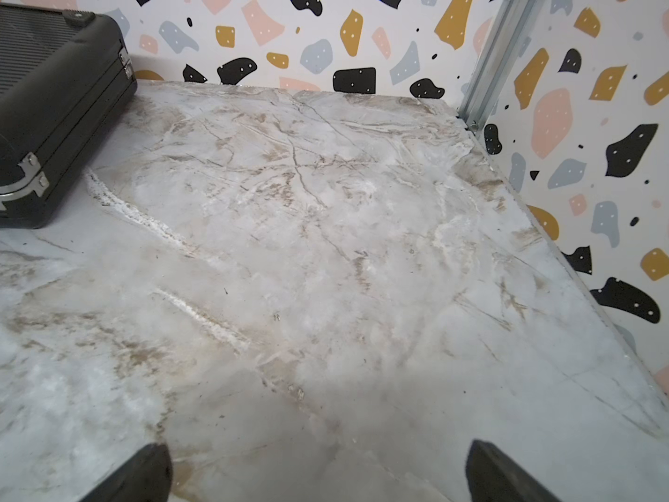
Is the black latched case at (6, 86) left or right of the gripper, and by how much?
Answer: Just about 7.7 in to the left.
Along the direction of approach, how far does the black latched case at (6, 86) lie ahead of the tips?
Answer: I'd say 6.2 in.
